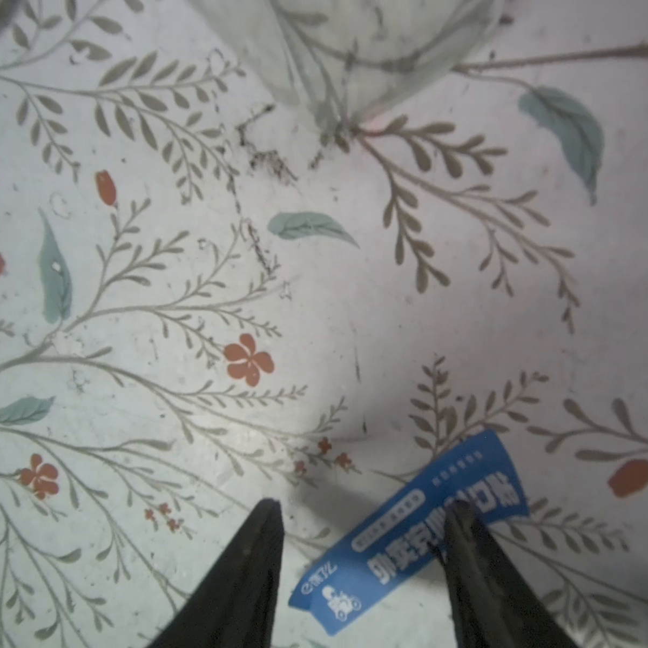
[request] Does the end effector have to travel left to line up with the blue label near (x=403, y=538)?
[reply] No.
